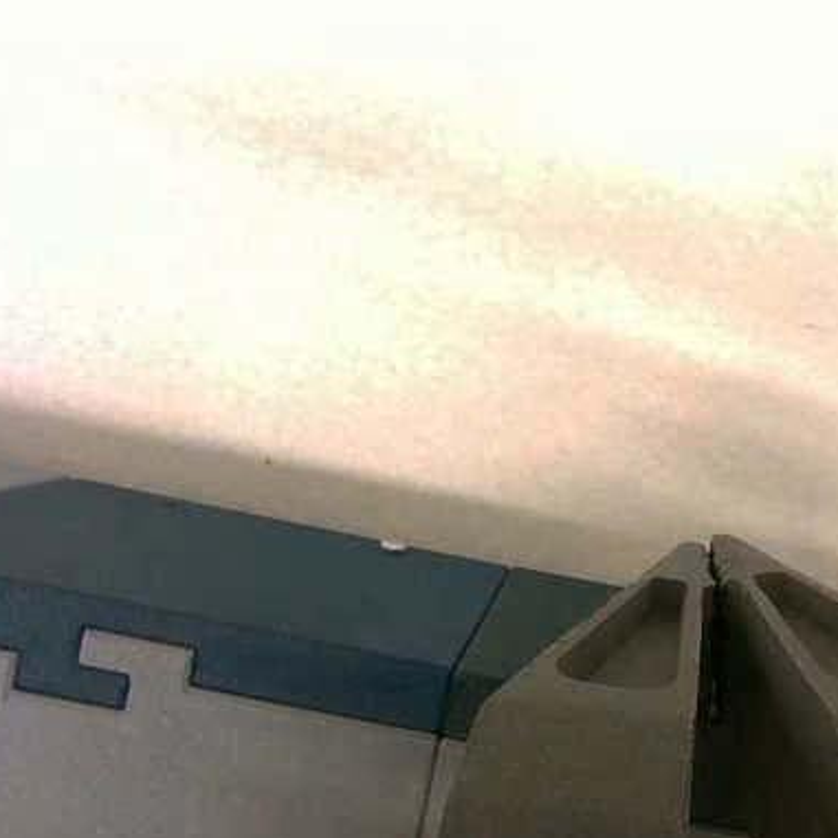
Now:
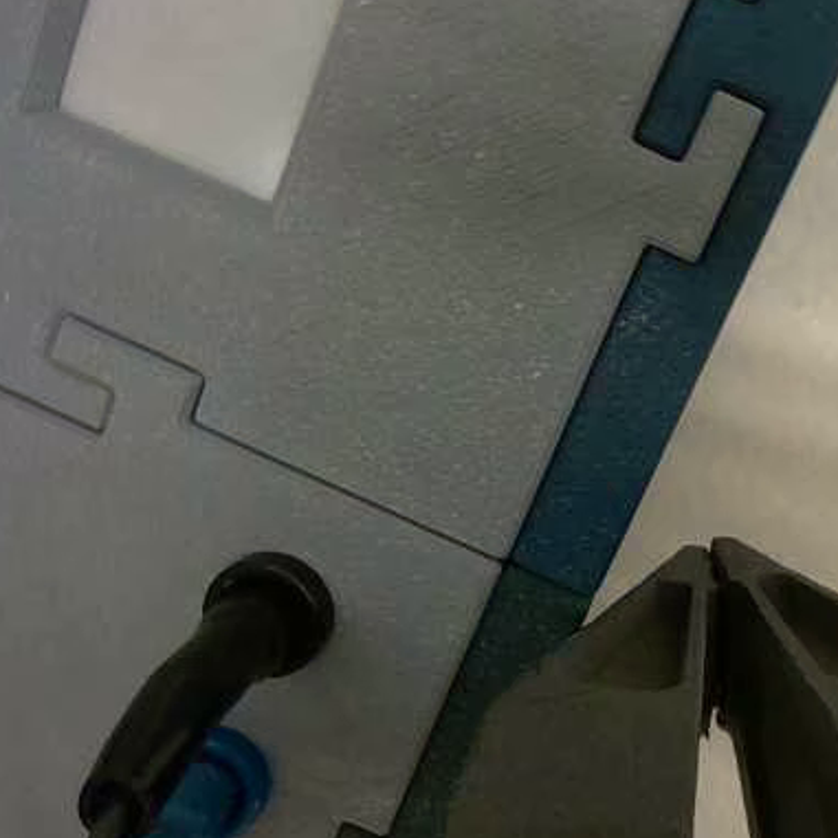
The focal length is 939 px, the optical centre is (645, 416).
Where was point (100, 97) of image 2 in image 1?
out of view
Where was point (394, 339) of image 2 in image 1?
out of view
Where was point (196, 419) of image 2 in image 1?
out of view
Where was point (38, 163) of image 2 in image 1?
out of view
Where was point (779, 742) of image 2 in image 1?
on the gripper
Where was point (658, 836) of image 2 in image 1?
on the gripper
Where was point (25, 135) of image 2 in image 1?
out of view
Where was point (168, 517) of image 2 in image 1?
out of view
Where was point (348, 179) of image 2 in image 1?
out of view
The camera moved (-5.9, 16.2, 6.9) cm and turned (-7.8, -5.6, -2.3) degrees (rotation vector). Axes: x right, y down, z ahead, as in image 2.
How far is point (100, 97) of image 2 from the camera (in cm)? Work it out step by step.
Same point in image 1: out of view, so can't triangulate
Depth by eye ≈ 14.4 cm
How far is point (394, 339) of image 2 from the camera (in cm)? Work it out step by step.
Same point in image 1: out of view, so can't triangulate
Depth by eye ≈ 14.4 cm
